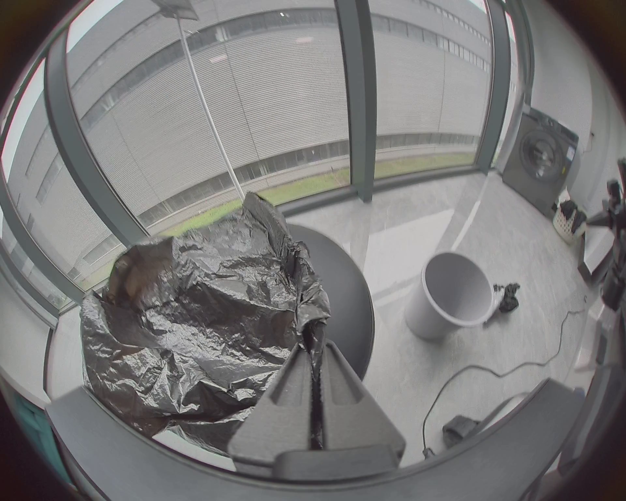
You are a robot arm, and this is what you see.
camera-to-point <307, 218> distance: 39.3 in.
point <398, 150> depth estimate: 38.2 in.
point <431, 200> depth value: 37.5 in.
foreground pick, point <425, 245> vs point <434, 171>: Point <425, 245>.
